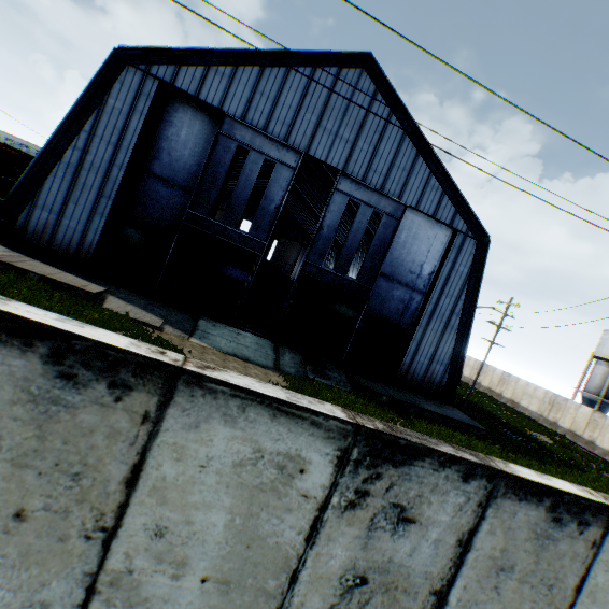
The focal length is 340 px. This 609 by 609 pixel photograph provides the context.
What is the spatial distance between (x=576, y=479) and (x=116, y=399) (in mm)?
23730

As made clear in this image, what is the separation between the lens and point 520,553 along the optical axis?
280 centimetres

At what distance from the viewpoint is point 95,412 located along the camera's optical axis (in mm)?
1967

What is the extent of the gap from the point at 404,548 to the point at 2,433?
2.69 metres

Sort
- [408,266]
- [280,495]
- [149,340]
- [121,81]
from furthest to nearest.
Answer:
[408,266], [121,81], [149,340], [280,495]

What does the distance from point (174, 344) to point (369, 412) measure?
8.91 meters

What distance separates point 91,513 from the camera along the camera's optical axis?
205 cm

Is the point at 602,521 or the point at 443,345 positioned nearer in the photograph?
the point at 602,521

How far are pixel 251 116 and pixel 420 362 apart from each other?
17.8 meters

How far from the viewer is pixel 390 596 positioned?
2.60m

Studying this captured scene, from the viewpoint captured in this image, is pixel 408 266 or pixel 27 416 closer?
pixel 27 416

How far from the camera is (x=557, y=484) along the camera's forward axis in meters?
2.87

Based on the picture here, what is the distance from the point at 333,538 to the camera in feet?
7.95

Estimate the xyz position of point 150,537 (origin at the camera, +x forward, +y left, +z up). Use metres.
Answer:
(2.15, 0.95, -1.43)

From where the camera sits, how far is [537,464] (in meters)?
18.0

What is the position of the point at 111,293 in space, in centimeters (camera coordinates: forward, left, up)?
(1641, 929, 58)

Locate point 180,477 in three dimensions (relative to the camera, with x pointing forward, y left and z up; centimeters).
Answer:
(213, 76, -105)

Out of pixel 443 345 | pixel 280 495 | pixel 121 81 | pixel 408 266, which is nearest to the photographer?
pixel 280 495

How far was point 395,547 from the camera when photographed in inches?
100

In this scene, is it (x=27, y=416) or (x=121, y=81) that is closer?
(x=27, y=416)

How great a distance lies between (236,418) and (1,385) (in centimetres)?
127

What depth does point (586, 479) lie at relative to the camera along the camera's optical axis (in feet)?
66.5

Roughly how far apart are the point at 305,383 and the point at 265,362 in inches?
113
